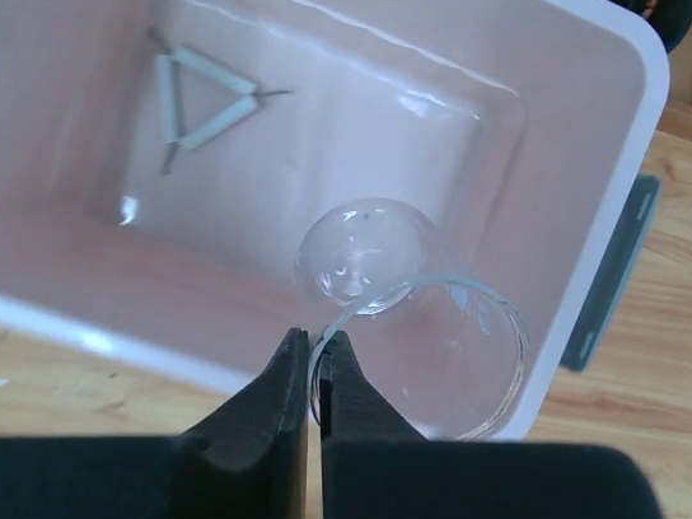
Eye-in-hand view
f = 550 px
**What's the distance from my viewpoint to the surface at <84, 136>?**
33.0 centimetres

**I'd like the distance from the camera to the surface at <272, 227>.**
37.0 centimetres

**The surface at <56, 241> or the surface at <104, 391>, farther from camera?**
the surface at <104, 391>

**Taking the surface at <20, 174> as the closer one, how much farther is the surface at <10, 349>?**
8.4 centimetres

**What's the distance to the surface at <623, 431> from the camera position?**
42.7 centimetres

